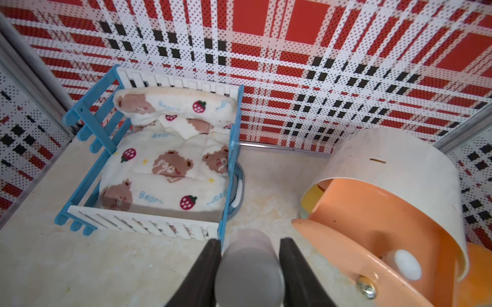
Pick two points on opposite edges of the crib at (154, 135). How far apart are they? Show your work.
Actual span ≈ 33.2 cm
Edges: (146, 233), (160, 74)
Span in pixels = √((160 − 146)² + (233 − 74)²) = 160 px
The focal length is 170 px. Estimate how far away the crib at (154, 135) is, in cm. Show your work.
Distance = focal length × actual span ÷ span in pixels = 170 × 33.2 ÷ 160 = 35.3 cm
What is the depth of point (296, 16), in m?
0.344
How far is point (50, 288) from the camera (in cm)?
32.2
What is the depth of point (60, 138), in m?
0.535
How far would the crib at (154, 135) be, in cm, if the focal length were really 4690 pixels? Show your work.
Distance = focal length × actual span ÷ span in pixels = 4690 × 33.2 ÷ 160 = 973.2 cm
